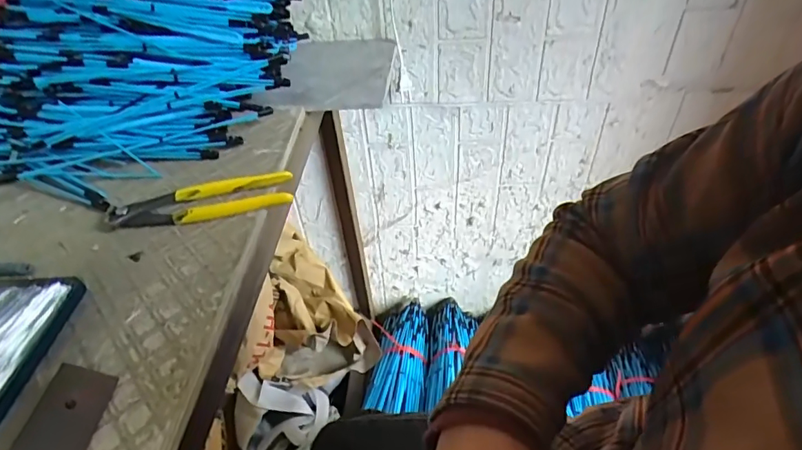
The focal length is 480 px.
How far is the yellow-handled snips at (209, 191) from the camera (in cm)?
44.8
